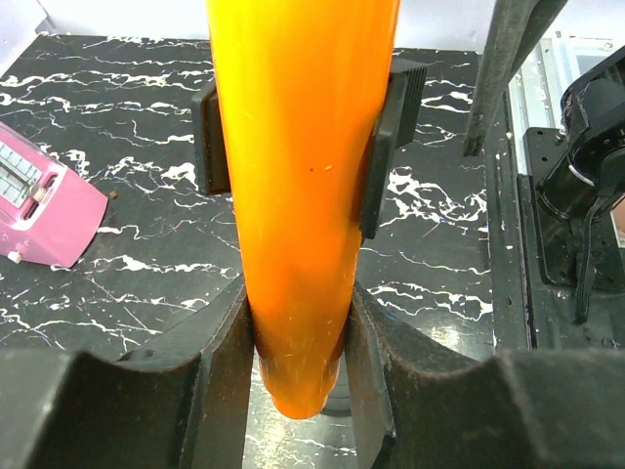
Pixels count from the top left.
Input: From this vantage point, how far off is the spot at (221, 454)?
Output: 8.1 cm
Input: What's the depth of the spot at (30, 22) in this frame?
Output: 62.9 cm
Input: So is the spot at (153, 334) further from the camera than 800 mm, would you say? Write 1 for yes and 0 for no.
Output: 0
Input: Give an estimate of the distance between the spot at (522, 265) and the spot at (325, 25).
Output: 38.0 cm
